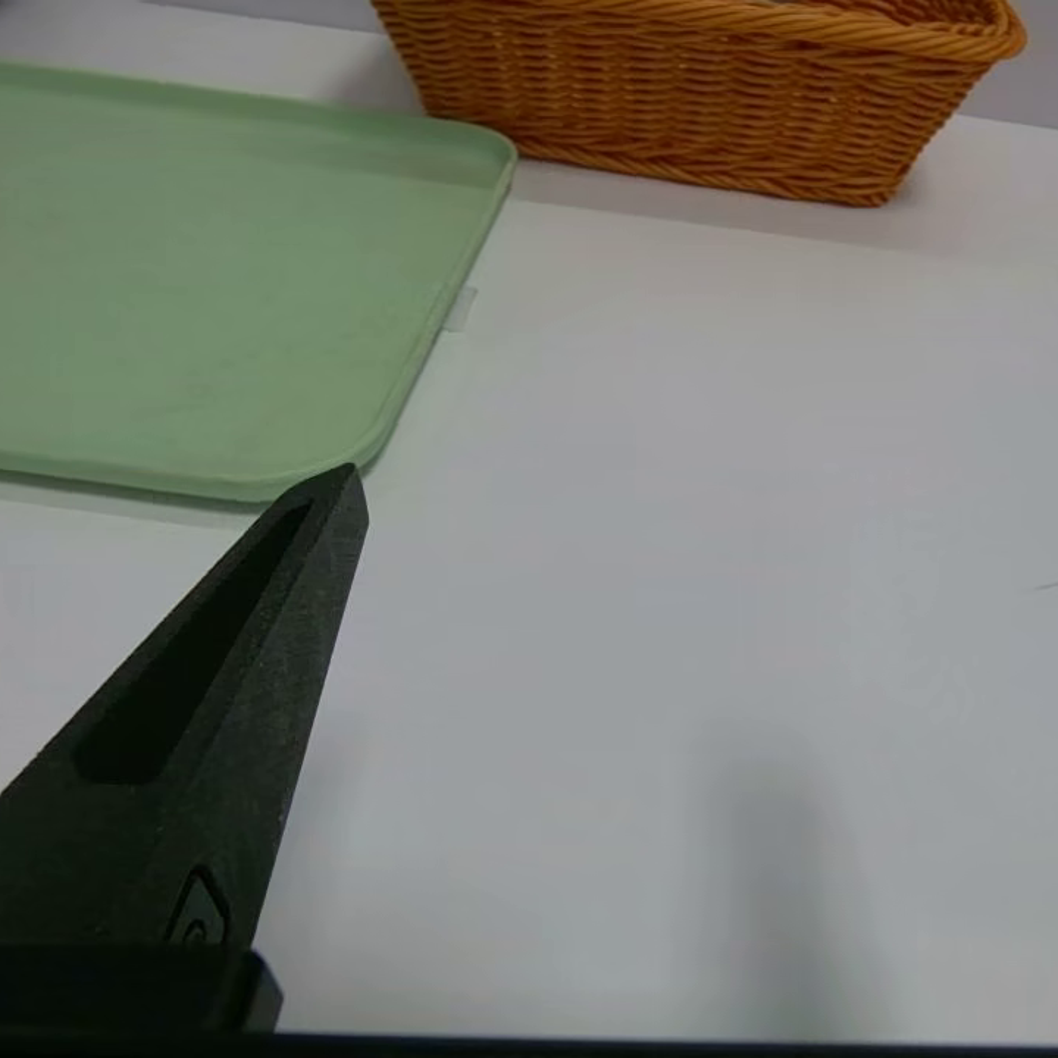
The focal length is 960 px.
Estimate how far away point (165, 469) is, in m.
0.254
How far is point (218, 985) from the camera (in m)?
0.056
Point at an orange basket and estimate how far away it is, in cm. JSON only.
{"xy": [770, 97], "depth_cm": 39.9}
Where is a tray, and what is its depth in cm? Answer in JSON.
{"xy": [90, 276], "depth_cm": 32.9}
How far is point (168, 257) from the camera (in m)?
0.343
